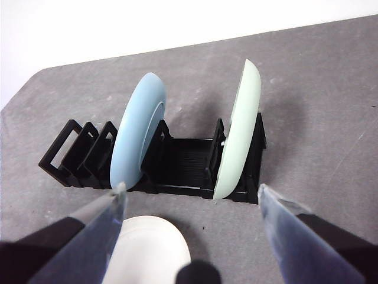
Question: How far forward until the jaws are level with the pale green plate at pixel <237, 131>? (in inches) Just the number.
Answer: 6.1

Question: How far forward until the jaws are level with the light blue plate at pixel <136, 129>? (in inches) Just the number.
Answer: 8.7

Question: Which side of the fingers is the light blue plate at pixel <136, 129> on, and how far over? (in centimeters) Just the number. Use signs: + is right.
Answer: -7.5

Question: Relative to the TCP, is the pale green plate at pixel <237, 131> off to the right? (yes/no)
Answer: yes

